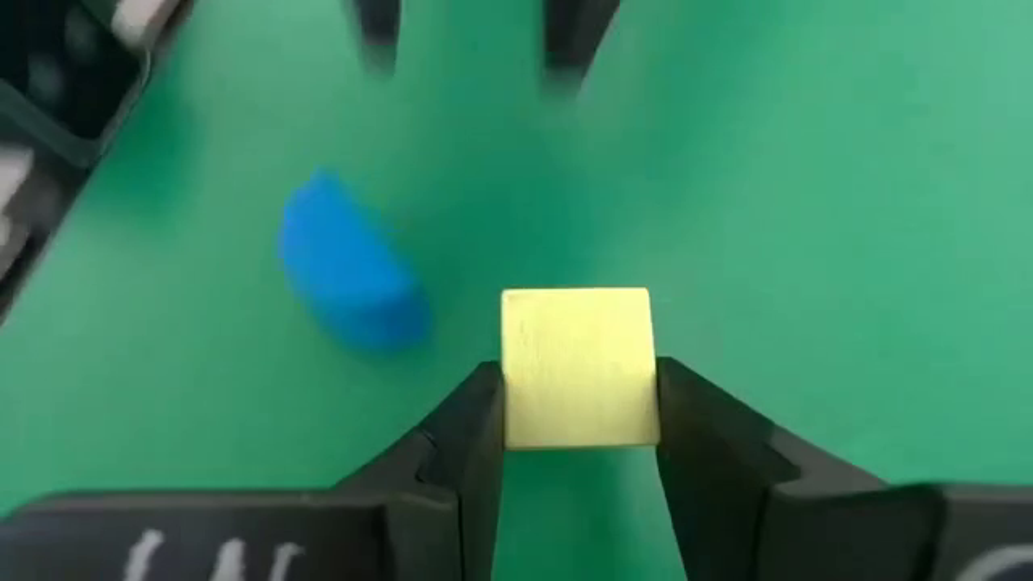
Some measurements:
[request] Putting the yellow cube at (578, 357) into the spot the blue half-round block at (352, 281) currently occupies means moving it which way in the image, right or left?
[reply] left
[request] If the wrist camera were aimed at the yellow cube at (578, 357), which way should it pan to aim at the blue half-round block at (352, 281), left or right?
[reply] left
